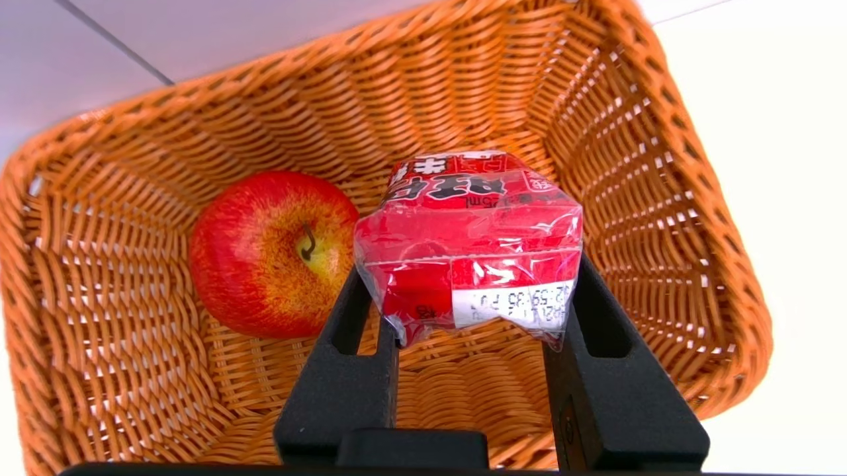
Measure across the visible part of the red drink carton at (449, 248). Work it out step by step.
Physical span: about 4.3 cm
Edges: (354, 250), (582, 247)
Span in the image = sqrt((582 - 354)^2 + (250 - 247)^2) = 228 px
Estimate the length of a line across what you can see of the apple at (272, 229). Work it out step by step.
Physical span: about 7.3 cm
Edges: (258, 336), (281, 171)
Span in the image = sqrt((281 - 258)^2 + (336 - 171)^2) = 167 px
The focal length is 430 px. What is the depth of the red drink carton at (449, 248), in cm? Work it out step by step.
Depth = focal length * physical span / span in the image = 430 * 4.3 / 228 = 8.1 cm
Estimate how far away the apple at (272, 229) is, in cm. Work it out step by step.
Depth = focal length * physical span / span in the image = 430 * 7.3 / 167 = 18.8 cm
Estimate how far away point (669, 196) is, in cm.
17.8
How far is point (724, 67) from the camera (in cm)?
27.1
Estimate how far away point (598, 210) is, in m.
0.223
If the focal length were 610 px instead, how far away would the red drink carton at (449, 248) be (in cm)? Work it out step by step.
Depth = focal length * physical span / span in the image = 610 * 4.3 / 228 = 11.5 cm
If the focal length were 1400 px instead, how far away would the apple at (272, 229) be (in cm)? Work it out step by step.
Depth = focal length * physical span / span in the image = 1400 * 7.3 / 167 = 61.2 cm
